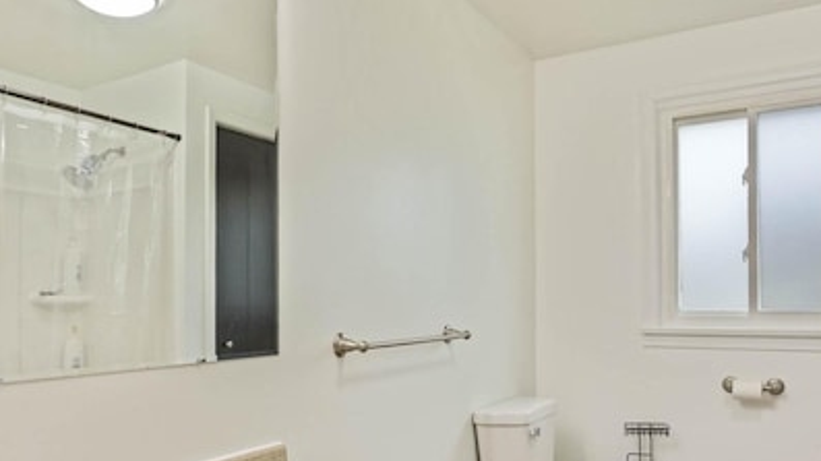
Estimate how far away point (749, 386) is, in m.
2.578
